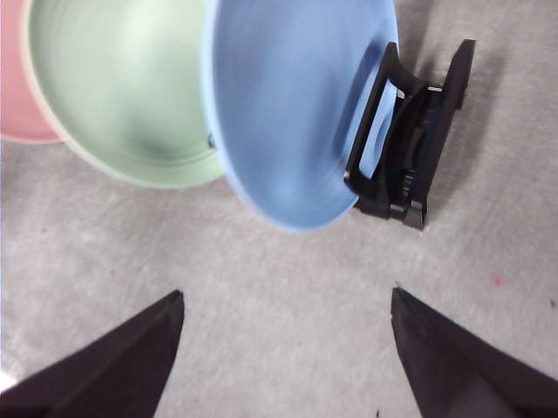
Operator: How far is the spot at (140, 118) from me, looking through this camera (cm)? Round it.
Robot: 33 cm
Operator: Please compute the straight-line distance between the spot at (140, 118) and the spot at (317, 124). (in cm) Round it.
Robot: 15 cm
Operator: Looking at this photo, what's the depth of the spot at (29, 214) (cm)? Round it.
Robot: 46 cm
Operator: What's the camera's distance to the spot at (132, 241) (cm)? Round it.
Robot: 40 cm
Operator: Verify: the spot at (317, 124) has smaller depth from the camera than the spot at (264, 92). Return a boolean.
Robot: false
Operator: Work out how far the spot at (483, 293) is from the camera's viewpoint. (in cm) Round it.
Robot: 30 cm
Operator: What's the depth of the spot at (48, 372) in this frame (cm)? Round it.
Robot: 8 cm
